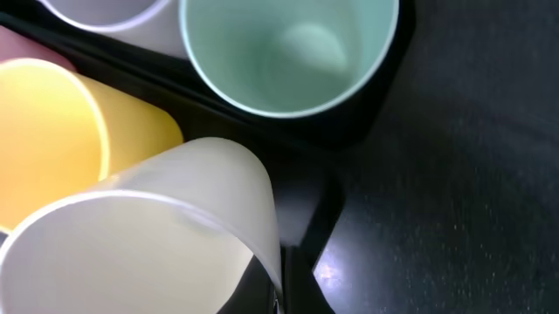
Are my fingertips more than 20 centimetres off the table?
No.
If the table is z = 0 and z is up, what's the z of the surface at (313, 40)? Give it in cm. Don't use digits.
Zero centimetres.
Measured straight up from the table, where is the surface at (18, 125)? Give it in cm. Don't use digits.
Seven centimetres.
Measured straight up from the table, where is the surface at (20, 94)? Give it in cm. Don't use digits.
Seven centimetres.
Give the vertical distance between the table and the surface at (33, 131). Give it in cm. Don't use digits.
Six centimetres.
